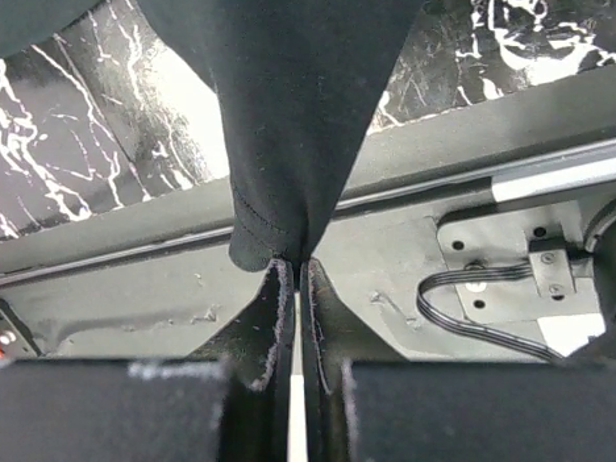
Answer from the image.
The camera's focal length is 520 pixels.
the surface at (536,148) depth value:
253 mm
estimated depth of the black fabric seen at (286,41):
243 mm
measured distance the surface at (579,321) to the surface at (215,9):
249 mm
the surface at (215,9) distance from lens:
242 mm
sensor-to-surface at (153,150) distance:
320 mm
